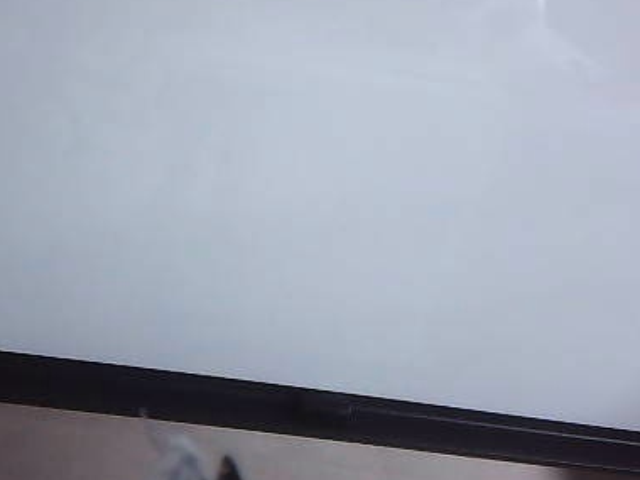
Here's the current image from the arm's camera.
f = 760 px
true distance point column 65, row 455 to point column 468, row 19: 34 centimeters
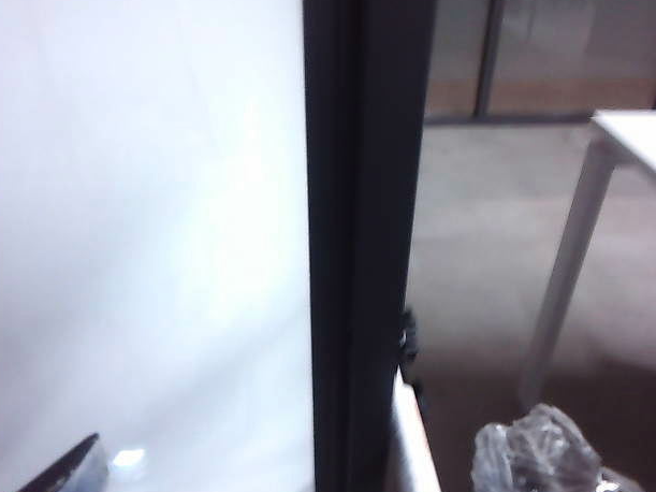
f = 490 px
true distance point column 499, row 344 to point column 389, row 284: 135 centimeters
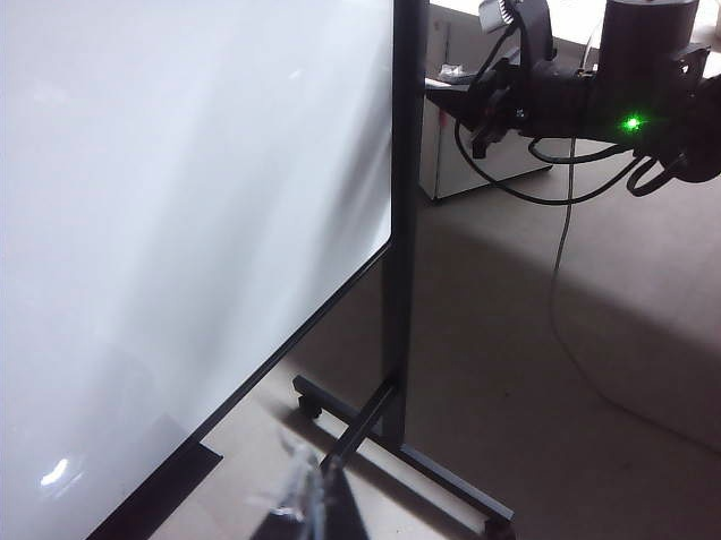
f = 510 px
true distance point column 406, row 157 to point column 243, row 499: 89 centimeters
